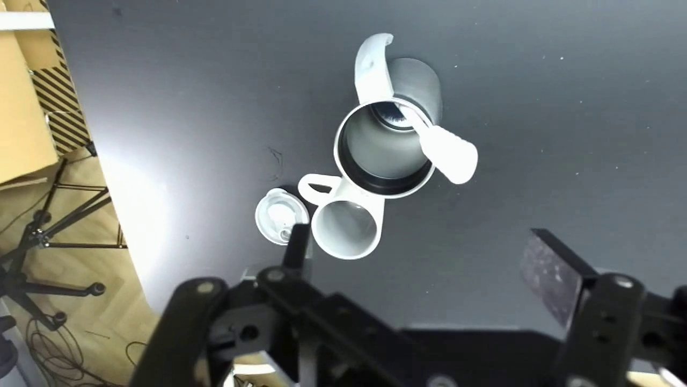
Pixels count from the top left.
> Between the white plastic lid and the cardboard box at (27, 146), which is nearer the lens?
The closer one is the white plastic lid.
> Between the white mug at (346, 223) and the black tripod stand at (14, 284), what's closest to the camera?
Looks like the white mug.
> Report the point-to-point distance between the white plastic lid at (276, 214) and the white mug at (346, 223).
5.8 inches or so.
